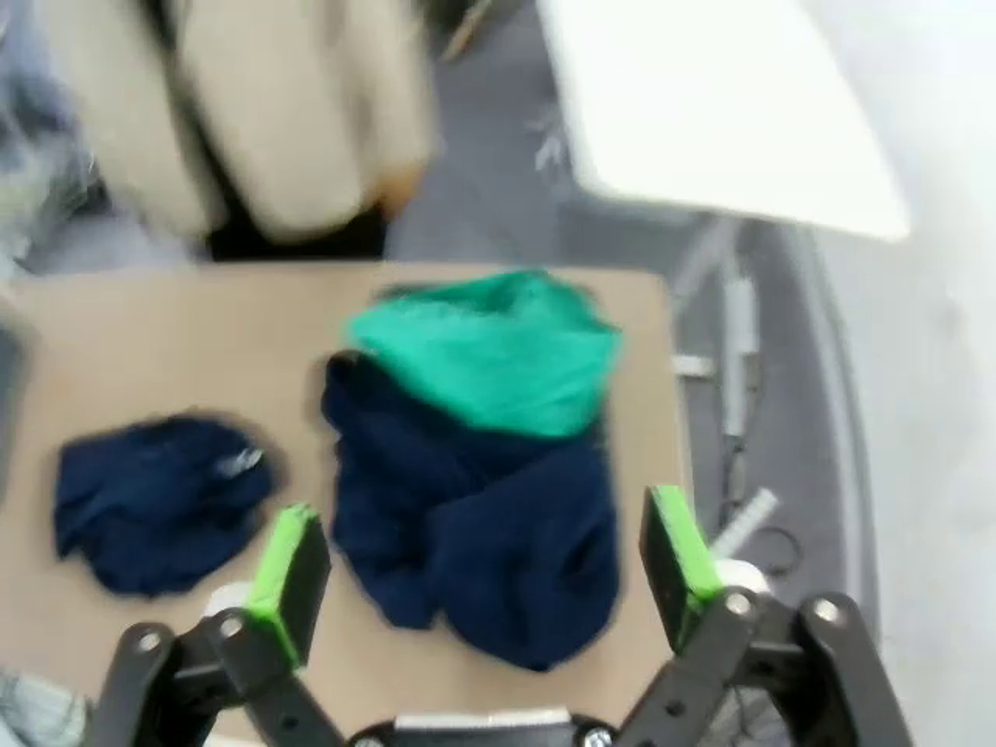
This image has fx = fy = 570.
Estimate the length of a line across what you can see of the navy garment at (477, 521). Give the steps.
True size ≈ 24.2 cm
Opposite edges: (338, 479), (616, 564)
Apparent size = √((616 − 338)² + (564 − 479)²) = 291 px
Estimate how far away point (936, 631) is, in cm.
107.0
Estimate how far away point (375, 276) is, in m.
0.689
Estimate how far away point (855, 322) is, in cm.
159.8
